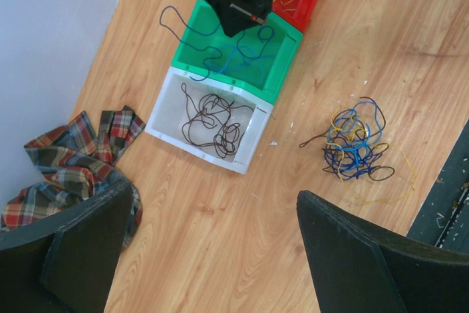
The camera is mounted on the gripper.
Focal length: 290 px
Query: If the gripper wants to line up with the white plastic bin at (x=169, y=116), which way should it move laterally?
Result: left
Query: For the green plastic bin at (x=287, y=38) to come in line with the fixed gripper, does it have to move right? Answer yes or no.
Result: No.
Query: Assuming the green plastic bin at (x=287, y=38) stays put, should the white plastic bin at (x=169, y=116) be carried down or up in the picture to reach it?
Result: up
